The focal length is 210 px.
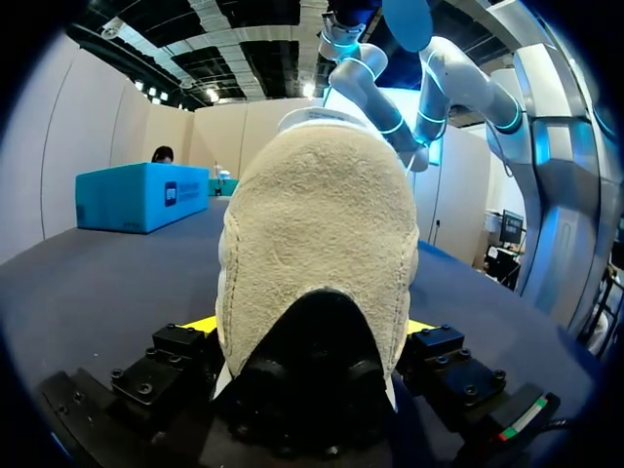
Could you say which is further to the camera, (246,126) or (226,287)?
(246,126)

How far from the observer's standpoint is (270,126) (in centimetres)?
211.1

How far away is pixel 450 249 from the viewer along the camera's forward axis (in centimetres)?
216.2

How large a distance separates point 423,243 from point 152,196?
2.060 ft

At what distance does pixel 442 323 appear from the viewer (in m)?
0.15

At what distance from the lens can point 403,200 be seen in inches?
2.60

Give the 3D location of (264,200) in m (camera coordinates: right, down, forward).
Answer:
(-0.014, -0.012, 0.064)

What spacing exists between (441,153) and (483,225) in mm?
1529

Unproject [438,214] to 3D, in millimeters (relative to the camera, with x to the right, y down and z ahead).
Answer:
(1517, -282, 2095)

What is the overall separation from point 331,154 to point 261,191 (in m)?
0.03

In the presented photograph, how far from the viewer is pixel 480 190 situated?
1925mm

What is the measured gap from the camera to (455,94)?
28.1cm

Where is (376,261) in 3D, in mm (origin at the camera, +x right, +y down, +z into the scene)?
(21, 7, 62)

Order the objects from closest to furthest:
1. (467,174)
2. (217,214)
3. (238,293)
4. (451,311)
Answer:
(238,293), (451,311), (217,214), (467,174)

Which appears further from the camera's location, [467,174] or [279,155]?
[467,174]

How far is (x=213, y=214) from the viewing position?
0.56 metres

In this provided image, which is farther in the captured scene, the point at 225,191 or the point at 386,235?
the point at 225,191

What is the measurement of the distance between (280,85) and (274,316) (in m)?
5.40

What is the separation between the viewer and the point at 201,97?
12.308ft

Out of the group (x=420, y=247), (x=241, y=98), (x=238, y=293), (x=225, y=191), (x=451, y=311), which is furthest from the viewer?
(x=241, y=98)

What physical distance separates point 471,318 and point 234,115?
2.78 metres

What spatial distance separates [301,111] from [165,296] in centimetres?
20.2

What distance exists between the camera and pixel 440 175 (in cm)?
198.7
